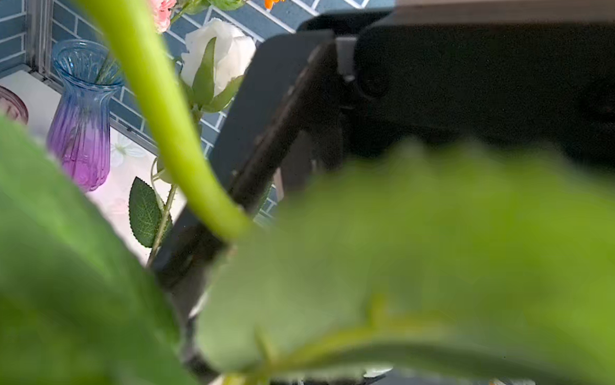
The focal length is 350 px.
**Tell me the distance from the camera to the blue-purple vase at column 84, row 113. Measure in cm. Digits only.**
46.7

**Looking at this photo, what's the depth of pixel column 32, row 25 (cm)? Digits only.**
63.9

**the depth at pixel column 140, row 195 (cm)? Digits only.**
25.0

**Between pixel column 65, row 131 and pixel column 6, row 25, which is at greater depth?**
pixel column 6, row 25

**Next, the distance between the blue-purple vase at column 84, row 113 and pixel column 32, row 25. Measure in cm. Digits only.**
36.3

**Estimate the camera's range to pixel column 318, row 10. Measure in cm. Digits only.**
57.2

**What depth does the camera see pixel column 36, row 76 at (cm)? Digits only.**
67.4

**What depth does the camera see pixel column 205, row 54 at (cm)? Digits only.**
23.2

